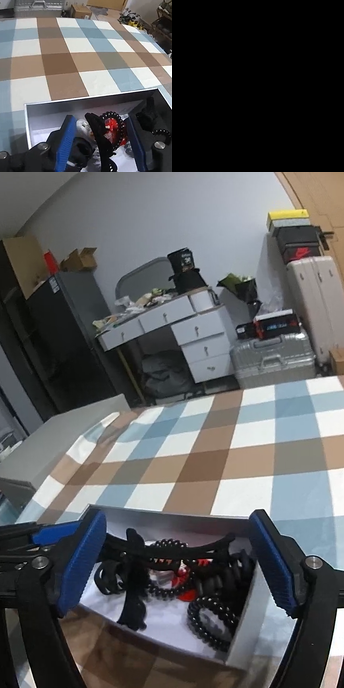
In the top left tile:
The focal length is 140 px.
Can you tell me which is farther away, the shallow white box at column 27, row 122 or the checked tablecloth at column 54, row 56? I think the checked tablecloth.
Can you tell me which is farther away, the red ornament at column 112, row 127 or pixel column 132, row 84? I think pixel column 132, row 84.
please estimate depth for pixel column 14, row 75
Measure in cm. That's 22.9 cm.
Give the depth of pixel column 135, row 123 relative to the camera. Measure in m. It's about 0.097 m away.
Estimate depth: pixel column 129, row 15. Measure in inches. Around 68.0 in.
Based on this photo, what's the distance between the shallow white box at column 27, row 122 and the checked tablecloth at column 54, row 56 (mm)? Somewhere around 196 mm.
